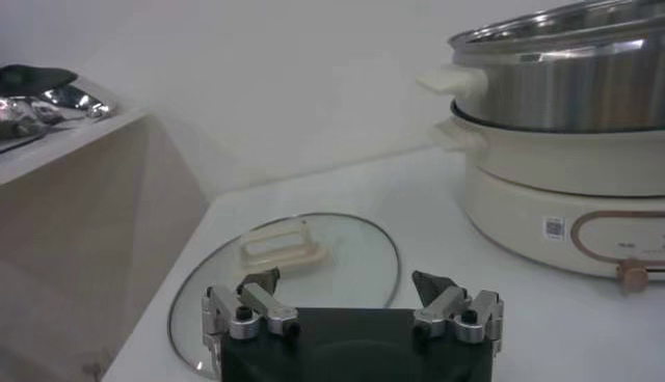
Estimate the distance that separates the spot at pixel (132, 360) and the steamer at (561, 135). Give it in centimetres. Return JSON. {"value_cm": 45.8}
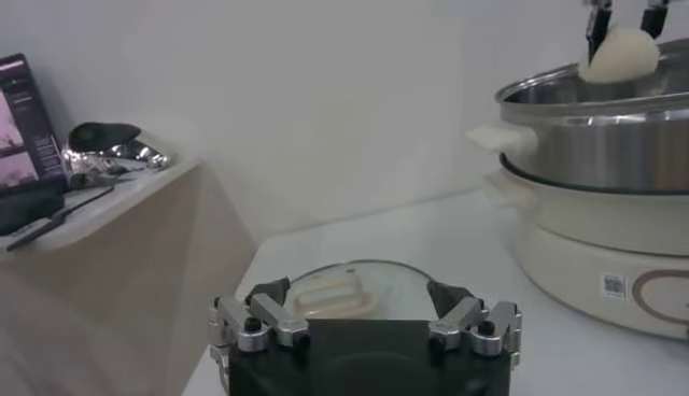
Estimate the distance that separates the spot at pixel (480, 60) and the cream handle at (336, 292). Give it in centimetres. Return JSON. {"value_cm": 48.2}
